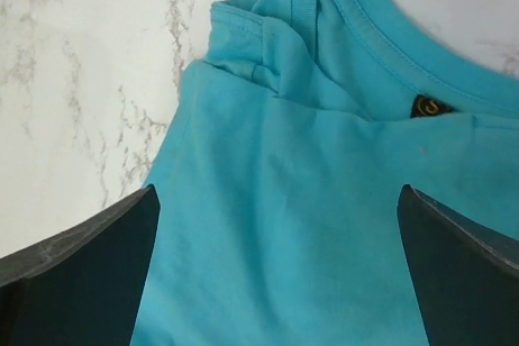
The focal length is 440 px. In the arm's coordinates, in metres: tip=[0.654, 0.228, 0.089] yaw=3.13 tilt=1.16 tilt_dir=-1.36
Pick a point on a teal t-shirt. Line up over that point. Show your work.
Teal t-shirt: at (280, 302)
Spot straight below the gripper: (331, 209)
Gap right in the picture ≈ -0.026 m
Gap up in the picture ≈ -0.040 m
Picture right, in the arm's axes = (cos(yaw), sin(yaw)) = (cos(3.13), sin(3.13)) = (-1.000, 0.012)
Picture up, in the arm's axes = (-sin(yaw), cos(yaw)) = (-0.012, -1.000)
Move = gap right × picture right + gap up × picture up = -0.026 × (-1.000, 0.012) + (-0.040) × (-0.012, -1.000) = (0.026, 0.040) m
New position = tip + move = (0.654, 0.228) + (0.026, 0.040) = (0.680, 0.268) m
Distance to move = √(0.026² + 0.040²) = 0.048 m
Lined up to begin with (within 0.02 m)? 0.048 ≥ 0.02, so no
